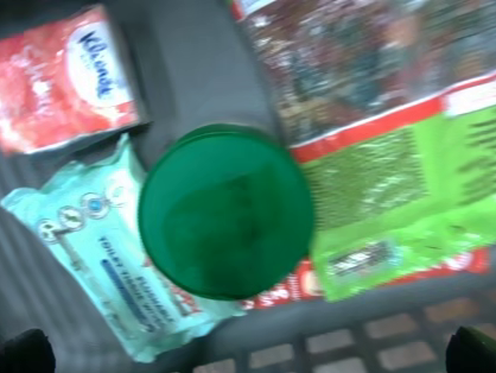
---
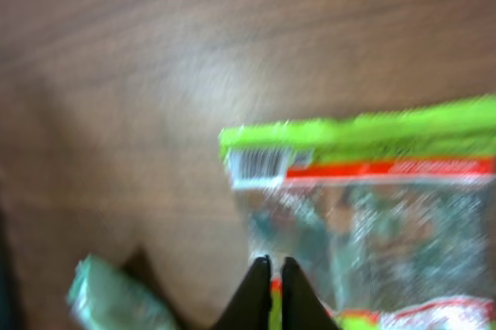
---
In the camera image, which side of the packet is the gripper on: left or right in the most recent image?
Left
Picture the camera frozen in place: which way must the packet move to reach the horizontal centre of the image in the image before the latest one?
Right
